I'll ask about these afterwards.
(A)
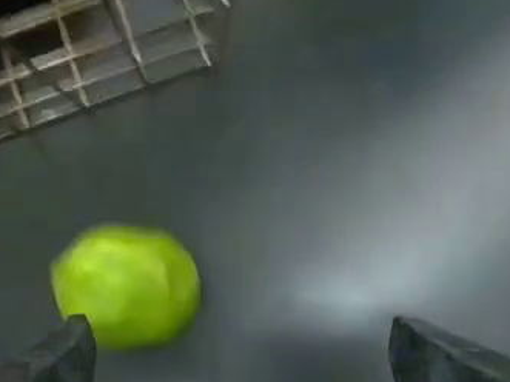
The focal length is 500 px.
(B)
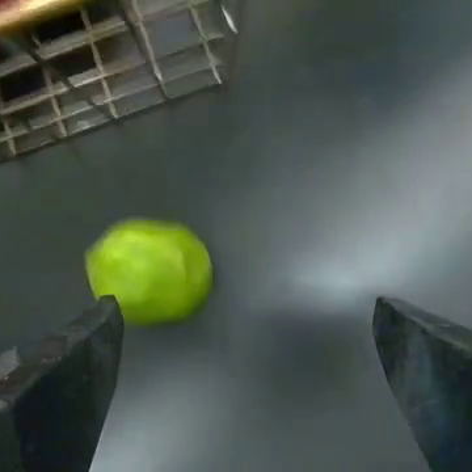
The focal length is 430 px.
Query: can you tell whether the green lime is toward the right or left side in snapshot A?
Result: left
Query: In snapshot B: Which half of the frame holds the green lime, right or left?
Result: left
